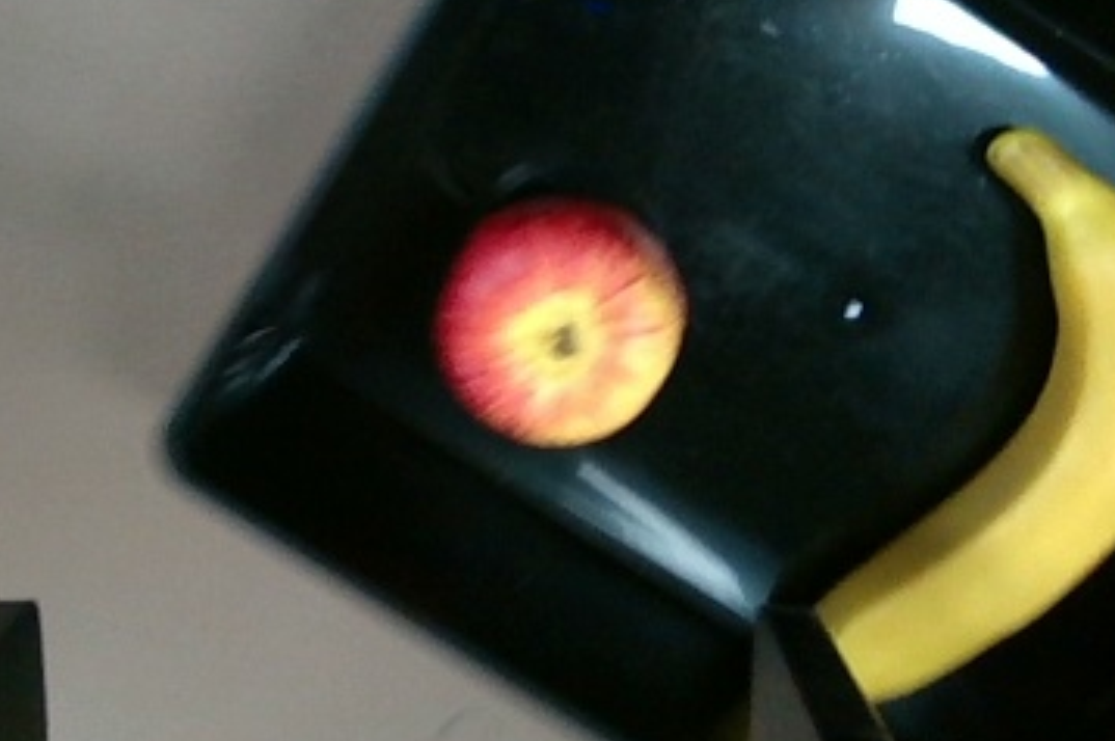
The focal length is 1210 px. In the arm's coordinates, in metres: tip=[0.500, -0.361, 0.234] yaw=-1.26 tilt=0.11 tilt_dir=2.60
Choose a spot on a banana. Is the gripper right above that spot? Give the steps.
Banana: at (1097, 449)
Spot straight below the gripper: (491, 337)
Gap right in the picture ≈ 0.174 m
Gap up in the picture ≈ -0.040 m
Picture right, in the arm's axes = (cos(yaw), sin(yaw)) = (cos(-1.26), sin(-1.26)) = (0.306, -0.952)
Picture up, in the arm's axes = (-sin(yaw), cos(yaw)) = (0.952, 0.306)
Move = gap right × picture right + gap up × picture up = 0.174 × (0.306, -0.952) + (-0.040) × (0.952, 0.306) = (0.015, -0.178) m
New position = tip + move = (0.500, -0.361) + (0.015, -0.178) = (0.515, -0.539) m
Length of the move = √(0.015² + (-0.178)²) = 0.179 m
Lined up (within 0.02 m)? 0.179 ≥ 0.02, so no
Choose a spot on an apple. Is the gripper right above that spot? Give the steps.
Apple: at (565, 294)
Spot straight below the gripper: (491, 337)
Gap right in the picture ≈ 0.021 m
Gap up in the picture ≈ 0.012 m
Picture right, in the arm's axes = (cos(yaw), sin(yaw)) = (cos(-1.26), sin(-1.26)) = (0.306, -0.952)
Picture up, in the arm's axes = (-sin(yaw), cos(yaw)) = (0.952, 0.306)
Move = gap right × picture right + gap up × picture up = 0.021 × (0.306, -0.952) + 0.012 × (0.952, 0.306) = (0.018, -0.016) m
New position = tip + move = (0.500, -0.361) + (0.018, -0.016) = (0.518, -0.377) m
Length of the move = √(0.018² + (-0.016)²) = 0.024 m
Lined up (within 0.02 m)? 0.024 ≥ 0.02, so no
